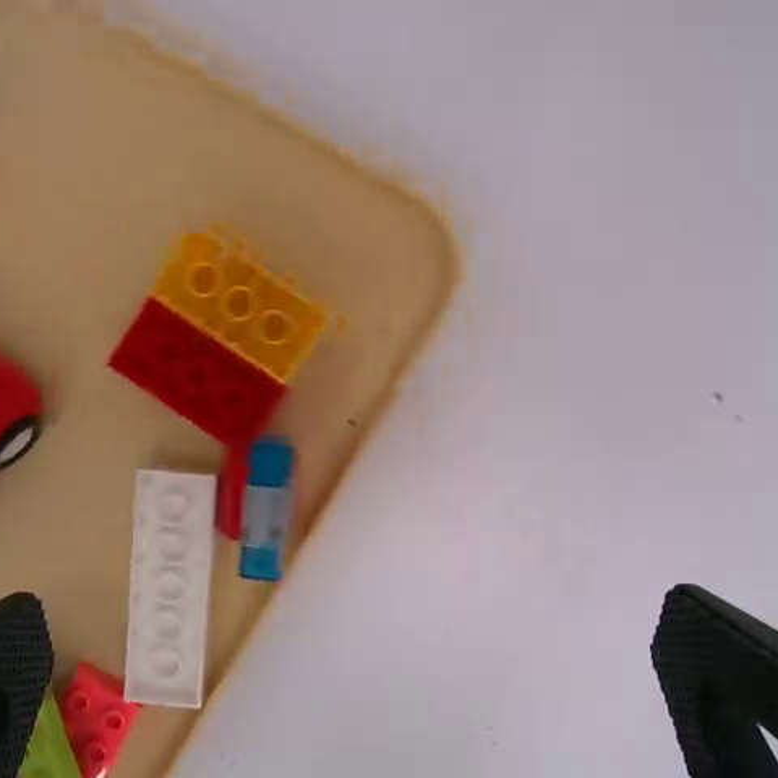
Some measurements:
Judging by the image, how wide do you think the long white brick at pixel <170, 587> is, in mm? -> 32 millimeters
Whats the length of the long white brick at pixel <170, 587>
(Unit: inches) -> 3.8 inches
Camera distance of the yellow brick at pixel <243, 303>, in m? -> 0.245 meters
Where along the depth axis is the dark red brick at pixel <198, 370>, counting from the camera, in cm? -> 24.5 centimeters
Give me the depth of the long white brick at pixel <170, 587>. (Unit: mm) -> 256 millimeters
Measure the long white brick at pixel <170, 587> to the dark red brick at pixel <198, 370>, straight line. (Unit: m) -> 0.089 meters
